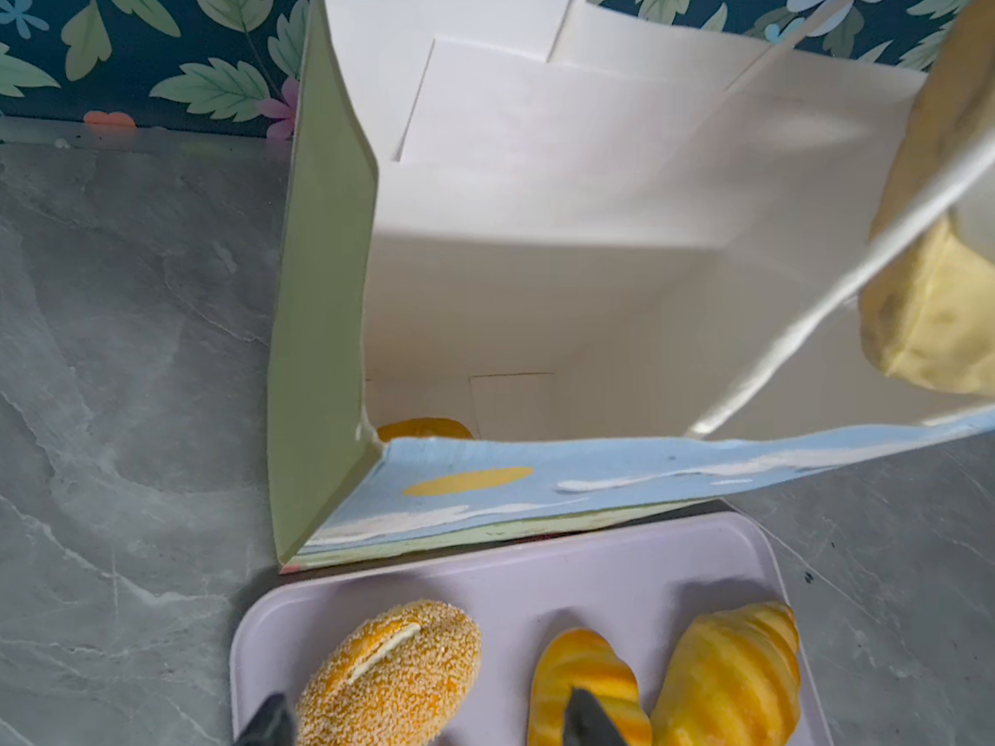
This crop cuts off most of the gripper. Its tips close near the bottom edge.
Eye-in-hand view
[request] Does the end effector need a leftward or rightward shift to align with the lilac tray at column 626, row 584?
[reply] Right.
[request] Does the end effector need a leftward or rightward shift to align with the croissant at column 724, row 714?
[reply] Right.
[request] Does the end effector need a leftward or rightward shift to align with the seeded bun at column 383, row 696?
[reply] Left.
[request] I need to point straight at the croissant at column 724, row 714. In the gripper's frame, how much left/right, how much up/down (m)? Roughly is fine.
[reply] Right: 0.18 metres, down: 0.23 metres.
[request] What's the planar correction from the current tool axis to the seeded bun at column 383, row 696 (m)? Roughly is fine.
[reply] Left: 0.02 metres, down: 0.16 metres.
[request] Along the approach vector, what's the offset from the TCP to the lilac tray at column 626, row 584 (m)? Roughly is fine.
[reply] 0.24 metres.
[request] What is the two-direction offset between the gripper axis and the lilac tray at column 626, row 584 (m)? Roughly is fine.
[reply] Right: 0.14 metres, down: 0.20 metres.
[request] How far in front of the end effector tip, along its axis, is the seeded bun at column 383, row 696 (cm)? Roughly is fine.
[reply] 13 centimetres.
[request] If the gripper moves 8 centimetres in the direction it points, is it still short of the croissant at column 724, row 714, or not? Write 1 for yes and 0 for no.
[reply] 1
